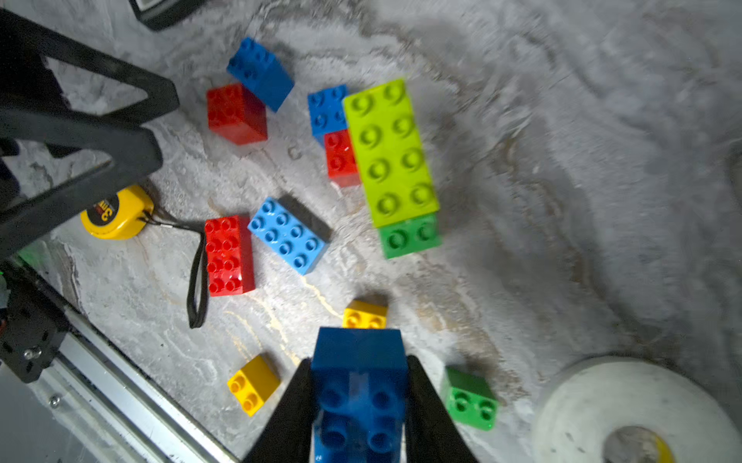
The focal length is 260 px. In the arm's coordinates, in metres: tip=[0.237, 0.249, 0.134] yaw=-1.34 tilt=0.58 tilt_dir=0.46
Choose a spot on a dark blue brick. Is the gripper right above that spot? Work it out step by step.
Dark blue brick: at (359, 384)
Spot straight below the gripper: (361, 374)
Error right in the picture ~ 0.002 m
Error up in the picture ~ 0.003 m
Picture right, in the arm's axes = (cos(yaw), sin(yaw)) = (cos(-1.34), sin(-1.34)) = (0.229, -0.973)
Picture up, in the arm's axes = (-sin(yaw), cos(yaw)) = (0.973, 0.229)
Move = error right * picture right + error up * picture up = 0.002 * (0.229, -0.973) + 0.003 * (0.973, 0.229) = (0.003, -0.001) m
Goal = tip + move = (0.237, 0.249) + (0.003, -0.001) = (0.240, 0.248) m
Distance to move = sqrt(0.003**2 + (-0.001)**2) = 0.003 m
Lined up (within 0.02 m)? 0.003 < 0.02, so yes
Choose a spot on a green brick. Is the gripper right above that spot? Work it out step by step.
Green brick: at (409, 237)
Spot straight below the gripper: (361, 374)
Error right in the picture ~ 0.019 m
Error up in the picture ~ 0.050 m
Picture right, in the arm's axes = (cos(yaw), sin(yaw)) = (cos(-1.34), sin(-1.34)) = (0.229, -0.973)
Picture up, in the arm's axes = (-sin(yaw), cos(yaw)) = (0.973, 0.229)
Move = error right * picture right + error up * picture up = 0.019 * (0.229, -0.973) + 0.050 * (0.973, 0.229) = (0.053, -0.007) m
Goal = tip + move = (0.237, 0.249) + (0.053, -0.007) = (0.290, 0.242) m
Distance to move = sqrt(0.053**2 + (-0.007)**2) = 0.053 m
Lined up (within 0.02 m)? 0.053 >= 0.02, so no
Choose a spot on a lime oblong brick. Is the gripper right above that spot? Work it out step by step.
Lime oblong brick: at (389, 152)
Spot straight below the gripper: (361, 374)
Error right in the picture ~ 0.009 m
Error up in the picture ~ 0.087 m
Picture right, in the arm's axes = (cos(yaw), sin(yaw)) = (cos(-1.34), sin(-1.34)) = (0.229, -0.973)
Picture up, in the arm's axes = (-sin(yaw), cos(yaw)) = (0.973, 0.229)
Move = error right * picture right + error up * picture up = 0.009 * (0.229, -0.973) + 0.087 * (0.973, 0.229) = (0.087, 0.011) m
Goal = tip + move = (0.237, 0.249) + (0.087, 0.011) = (0.324, 0.260) m
Distance to move = sqrt(0.087**2 + 0.011**2) = 0.088 m
Lined up (within 0.02 m)? 0.088 >= 0.02, so no
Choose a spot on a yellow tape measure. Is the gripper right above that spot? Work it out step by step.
Yellow tape measure: at (117, 217)
Spot straight below the gripper: (361, 374)
Error right in the picture ~ -0.241 m
Error up in the picture ~ 0.070 m
Picture right, in the arm's axes = (cos(yaw), sin(yaw)) = (cos(-1.34), sin(-1.34)) = (0.229, -0.973)
Picture up, in the arm's axes = (-sin(yaw), cos(yaw)) = (0.973, 0.229)
Move = error right * picture right + error up * picture up = -0.241 * (0.229, -0.973) + 0.070 * (0.973, 0.229) = (0.013, 0.251) m
Goal = tip + move = (0.237, 0.249) + (0.013, 0.251) = (0.250, 0.500) m
Distance to move = sqrt(0.013**2 + 0.251**2) = 0.251 m
Lined up (within 0.02 m)? 0.251 >= 0.02, so no
